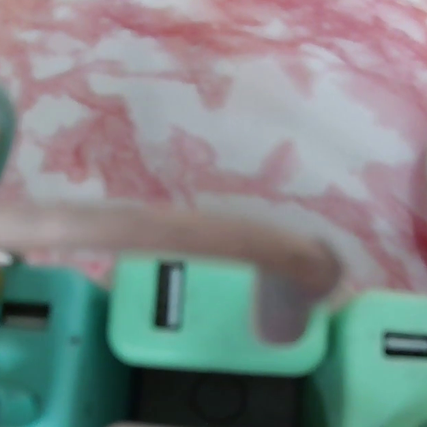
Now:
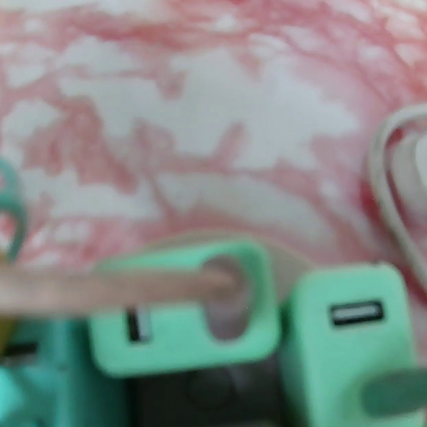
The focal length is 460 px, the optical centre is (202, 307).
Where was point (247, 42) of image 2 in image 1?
[298, 52]
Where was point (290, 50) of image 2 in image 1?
[344, 65]
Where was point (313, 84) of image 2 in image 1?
[367, 105]
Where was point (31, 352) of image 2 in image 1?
moved
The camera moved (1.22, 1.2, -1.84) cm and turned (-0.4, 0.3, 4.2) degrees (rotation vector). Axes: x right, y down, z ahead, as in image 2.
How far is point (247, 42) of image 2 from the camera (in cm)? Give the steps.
Match in image 1: (298, 52)
Lens distortion: too large to triangulate
Depth ≈ 20.8 cm
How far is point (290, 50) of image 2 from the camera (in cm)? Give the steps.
Match in image 1: (344, 65)
Lens distortion: too large to triangulate
Depth ≈ 20.5 cm
